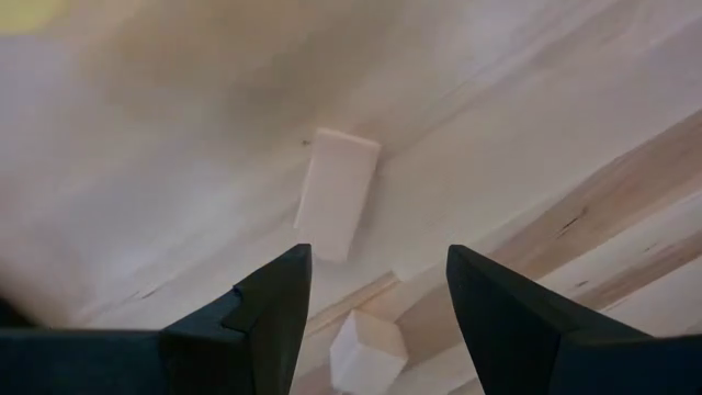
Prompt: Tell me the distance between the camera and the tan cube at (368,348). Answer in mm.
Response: 175 mm, roughly.

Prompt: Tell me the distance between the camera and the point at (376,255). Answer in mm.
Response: 188 mm, roughly.

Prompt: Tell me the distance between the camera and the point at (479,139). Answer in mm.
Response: 172 mm, roughly.

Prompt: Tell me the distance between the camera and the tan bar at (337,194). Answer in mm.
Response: 175 mm, roughly.

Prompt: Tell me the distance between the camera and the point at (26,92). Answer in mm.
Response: 148 mm, roughly.

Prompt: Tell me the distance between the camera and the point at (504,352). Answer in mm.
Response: 77 mm, roughly.

